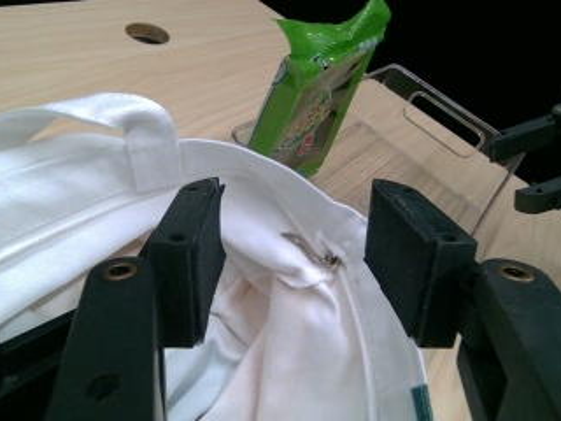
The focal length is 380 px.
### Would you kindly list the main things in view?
White fabric bag, green packet, clear tray, wooden table, black gripper

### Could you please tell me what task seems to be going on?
The gripper seems to be reaching for the white fabric bag, perhaps to open or move it.

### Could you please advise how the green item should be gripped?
Gently, without crushing it

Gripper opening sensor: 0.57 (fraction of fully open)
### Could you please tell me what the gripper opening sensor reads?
The gripper opening sensor reads 0.57 of fully open.

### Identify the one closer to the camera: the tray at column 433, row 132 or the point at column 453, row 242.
It looks like the point at column 453, row 242 is nearer.

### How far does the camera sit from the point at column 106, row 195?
It's 181mm away.

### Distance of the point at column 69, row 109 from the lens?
149mm.

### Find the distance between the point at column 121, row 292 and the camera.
66mm from the camera.

